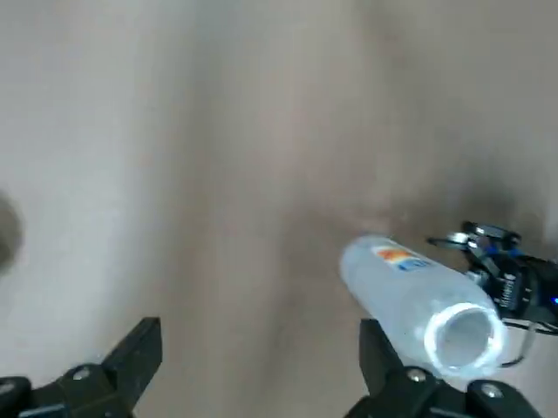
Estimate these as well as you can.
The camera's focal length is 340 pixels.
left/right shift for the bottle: right 13.4 cm
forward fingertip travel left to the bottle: 11.1 cm
